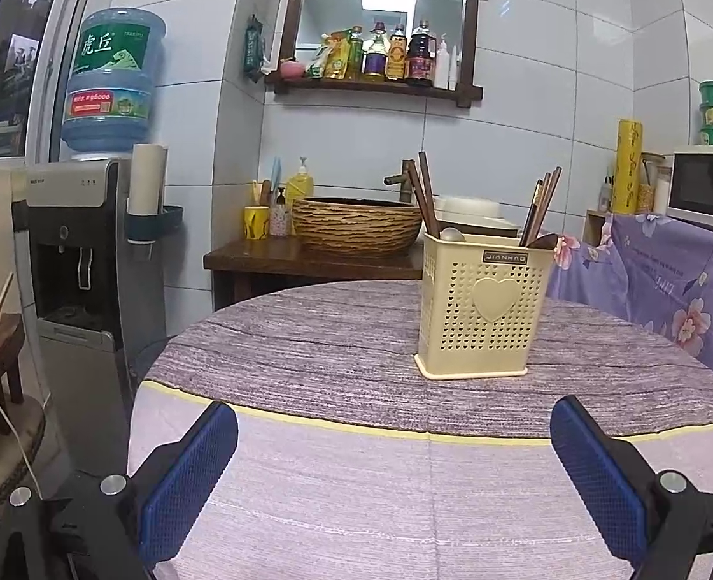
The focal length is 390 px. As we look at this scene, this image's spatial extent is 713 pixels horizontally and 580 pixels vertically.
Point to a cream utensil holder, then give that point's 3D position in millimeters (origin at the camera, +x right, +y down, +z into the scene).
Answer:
(486, 309), at (139, 21, 403)

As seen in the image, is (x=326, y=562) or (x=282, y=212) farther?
(x=282, y=212)

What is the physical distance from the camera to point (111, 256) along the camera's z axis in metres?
0.805

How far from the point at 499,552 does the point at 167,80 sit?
125.0cm

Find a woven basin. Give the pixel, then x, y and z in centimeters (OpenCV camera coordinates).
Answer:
(356, 224), at (0.0, -16.7, 99.1)

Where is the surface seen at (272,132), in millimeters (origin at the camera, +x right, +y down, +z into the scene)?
(-320, -580, 1351)

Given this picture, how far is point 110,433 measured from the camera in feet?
2.973

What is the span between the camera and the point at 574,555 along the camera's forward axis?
180 mm

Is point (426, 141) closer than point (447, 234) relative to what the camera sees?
No

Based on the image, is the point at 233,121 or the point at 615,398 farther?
the point at 233,121

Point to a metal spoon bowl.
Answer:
[451,234]

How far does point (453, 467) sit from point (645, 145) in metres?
1.558

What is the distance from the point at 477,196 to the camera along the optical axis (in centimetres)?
137.7

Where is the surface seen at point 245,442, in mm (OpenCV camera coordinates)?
(-95, 126, 301)

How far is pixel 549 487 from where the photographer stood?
0.250 meters

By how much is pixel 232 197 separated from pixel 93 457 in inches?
37.02

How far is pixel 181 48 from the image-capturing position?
90.1 cm

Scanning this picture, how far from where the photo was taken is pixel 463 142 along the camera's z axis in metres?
1.326

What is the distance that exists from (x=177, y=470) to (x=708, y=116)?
4.729 feet

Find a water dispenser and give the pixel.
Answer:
(75, 245)

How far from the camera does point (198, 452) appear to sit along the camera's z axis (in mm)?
87
